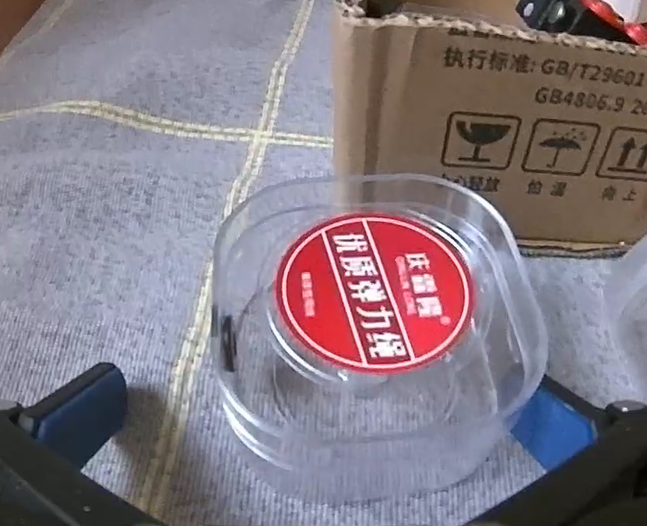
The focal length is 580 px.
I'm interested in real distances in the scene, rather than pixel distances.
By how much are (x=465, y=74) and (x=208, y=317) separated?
99 mm

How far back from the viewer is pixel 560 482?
7.3 cm

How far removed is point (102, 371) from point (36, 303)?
0.181 ft

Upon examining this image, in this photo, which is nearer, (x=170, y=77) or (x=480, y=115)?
(x=480, y=115)

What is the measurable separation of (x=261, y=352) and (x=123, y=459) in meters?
0.052

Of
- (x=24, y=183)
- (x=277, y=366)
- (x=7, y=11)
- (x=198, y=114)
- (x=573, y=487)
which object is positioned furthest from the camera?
(x=7, y=11)

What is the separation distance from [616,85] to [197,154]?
14.7cm

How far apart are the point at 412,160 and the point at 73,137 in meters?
0.137

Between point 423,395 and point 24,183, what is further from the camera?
point 24,183

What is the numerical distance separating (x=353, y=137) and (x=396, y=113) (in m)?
0.014

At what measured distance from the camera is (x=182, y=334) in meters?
0.164

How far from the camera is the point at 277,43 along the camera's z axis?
0.263 meters

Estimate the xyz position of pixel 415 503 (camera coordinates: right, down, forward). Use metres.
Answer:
(0.022, 0.059, 0.133)

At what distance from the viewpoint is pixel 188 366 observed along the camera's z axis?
15.8 cm

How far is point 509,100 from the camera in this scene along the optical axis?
5.57 inches

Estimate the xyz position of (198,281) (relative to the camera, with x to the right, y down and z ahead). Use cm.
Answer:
(-3.9, 0.6, 17.6)

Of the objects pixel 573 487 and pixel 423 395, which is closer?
pixel 573 487

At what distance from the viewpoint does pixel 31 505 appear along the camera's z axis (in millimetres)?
71

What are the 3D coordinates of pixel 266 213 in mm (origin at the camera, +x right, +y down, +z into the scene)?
(-14, -12, 145)

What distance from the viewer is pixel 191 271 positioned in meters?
0.178

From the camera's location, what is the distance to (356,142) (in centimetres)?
15.5

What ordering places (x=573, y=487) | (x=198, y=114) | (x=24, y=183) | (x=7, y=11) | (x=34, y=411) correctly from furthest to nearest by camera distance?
1. (x=7, y=11)
2. (x=198, y=114)
3. (x=24, y=183)
4. (x=34, y=411)
5. (x=573, y=487)

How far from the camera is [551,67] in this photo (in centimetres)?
13.3
